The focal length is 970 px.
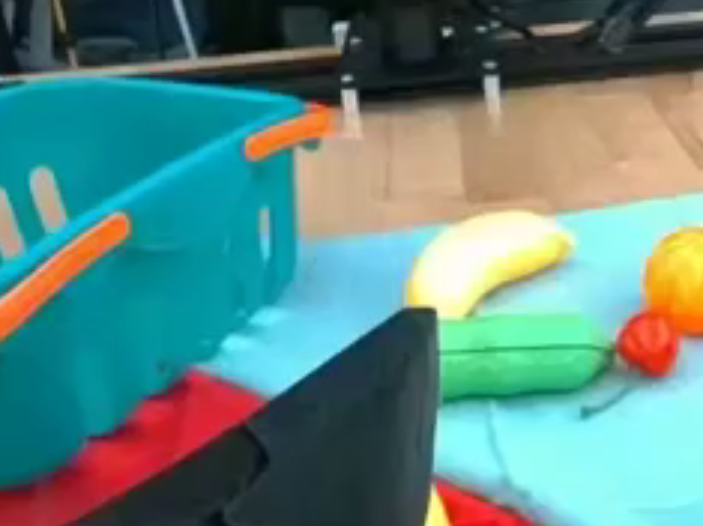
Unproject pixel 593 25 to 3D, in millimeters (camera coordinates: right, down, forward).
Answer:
(190, -187, 732)

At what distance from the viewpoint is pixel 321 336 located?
44.3cm

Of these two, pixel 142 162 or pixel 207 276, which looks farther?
pixel 142 162

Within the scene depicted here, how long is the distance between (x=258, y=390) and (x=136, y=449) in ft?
0.17

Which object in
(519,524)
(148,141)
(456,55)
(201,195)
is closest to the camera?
(519,524)

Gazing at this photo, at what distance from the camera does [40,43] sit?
2511 millimetres

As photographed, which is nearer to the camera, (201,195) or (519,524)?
(519,524)

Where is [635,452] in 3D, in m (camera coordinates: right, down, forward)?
(0.101, 0.067, 0.337)

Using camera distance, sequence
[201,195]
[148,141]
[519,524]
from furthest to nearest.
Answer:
[148,141] > [201,195] > [519,524]

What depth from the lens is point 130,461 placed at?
381 mm

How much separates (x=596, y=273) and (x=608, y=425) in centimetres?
11.7

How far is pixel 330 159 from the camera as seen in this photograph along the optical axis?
639 millimetres

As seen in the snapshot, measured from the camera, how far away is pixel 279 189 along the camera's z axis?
17.37 inches

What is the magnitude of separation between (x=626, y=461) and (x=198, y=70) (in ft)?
1.88

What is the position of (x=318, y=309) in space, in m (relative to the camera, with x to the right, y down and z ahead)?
(-0.013, 0.021, 0.463)

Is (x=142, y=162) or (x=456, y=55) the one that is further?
(x=456, y=55)

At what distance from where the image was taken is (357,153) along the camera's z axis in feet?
2.11

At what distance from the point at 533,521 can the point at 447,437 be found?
55 millimetres

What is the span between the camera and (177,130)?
494 millimetres

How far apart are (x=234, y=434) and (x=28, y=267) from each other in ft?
0.88

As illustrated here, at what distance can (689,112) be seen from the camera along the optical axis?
635 millimetres

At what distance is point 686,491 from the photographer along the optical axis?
0.31 m

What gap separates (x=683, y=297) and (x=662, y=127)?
0.26m
